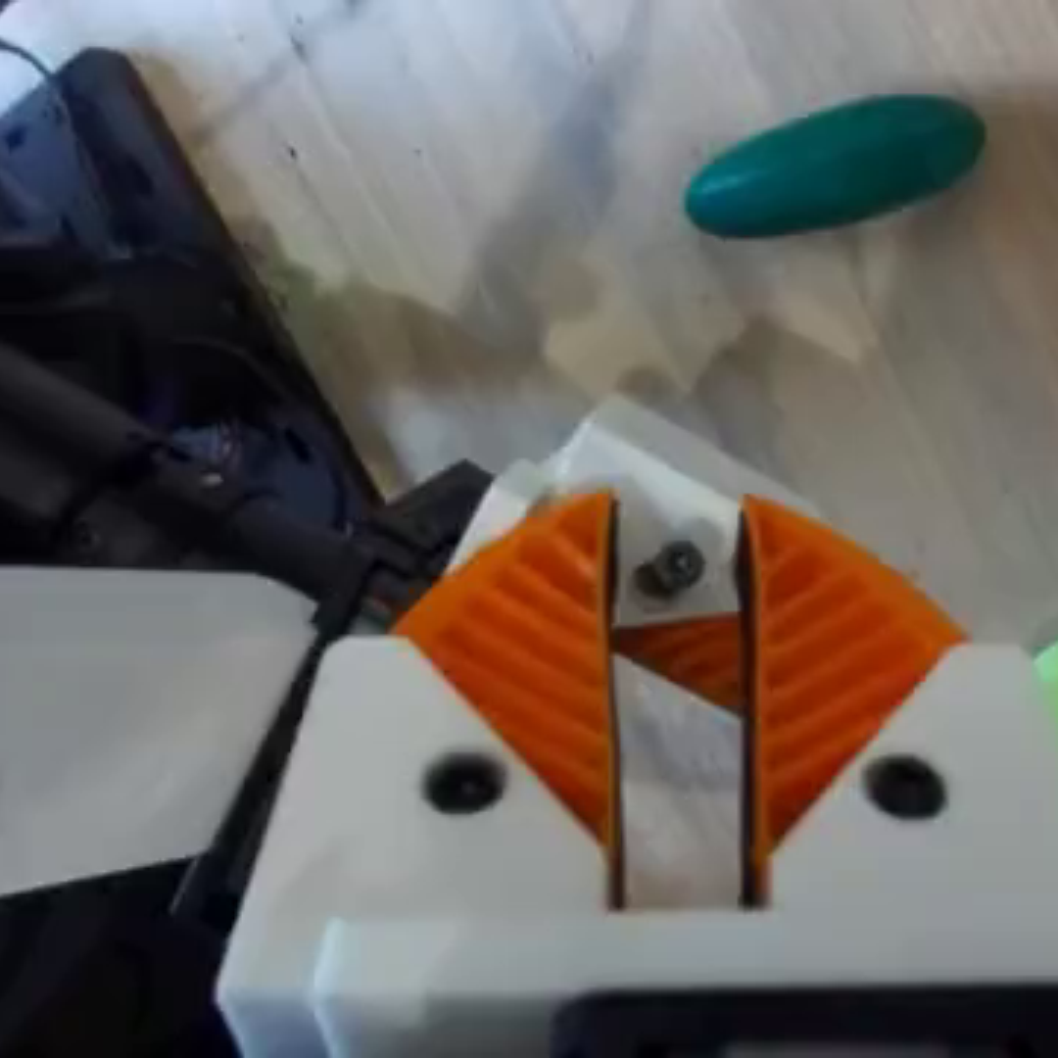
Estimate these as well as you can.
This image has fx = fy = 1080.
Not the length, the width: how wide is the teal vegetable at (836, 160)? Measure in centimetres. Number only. 3.3
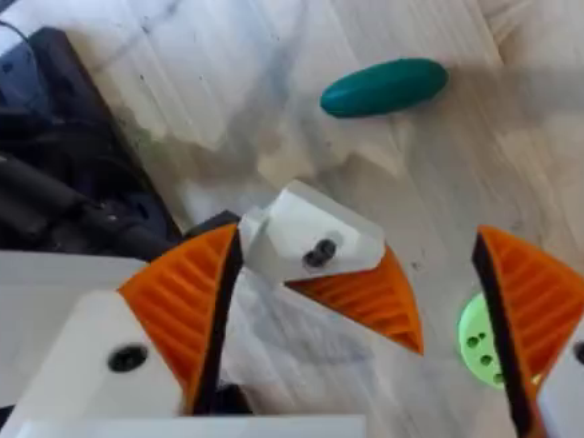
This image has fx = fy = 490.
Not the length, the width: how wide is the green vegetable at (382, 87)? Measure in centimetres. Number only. 3.3
